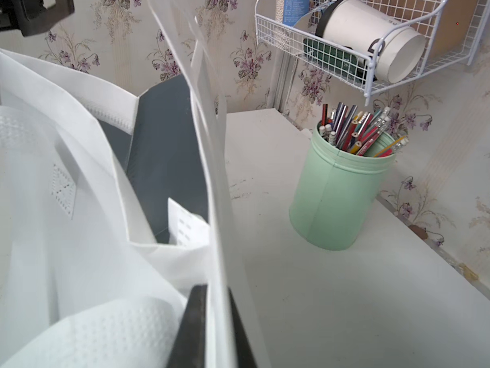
The axial distance from the jaws to the green pencil cup at (341, 178) is 230 mm.
The lateral offset of the green pencil cup at (341, 178) from the gripper fingertips is 170 mm right.
